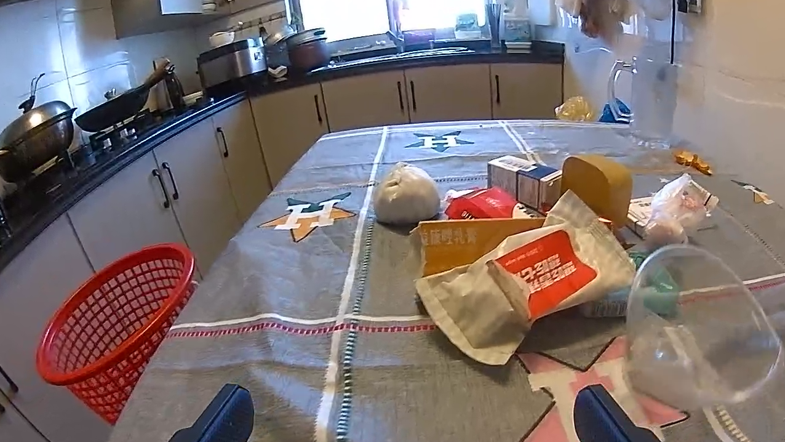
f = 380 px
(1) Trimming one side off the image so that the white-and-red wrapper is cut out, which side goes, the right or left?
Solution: right
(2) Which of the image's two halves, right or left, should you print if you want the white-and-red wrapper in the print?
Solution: right
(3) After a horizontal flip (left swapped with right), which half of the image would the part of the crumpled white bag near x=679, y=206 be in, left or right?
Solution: left
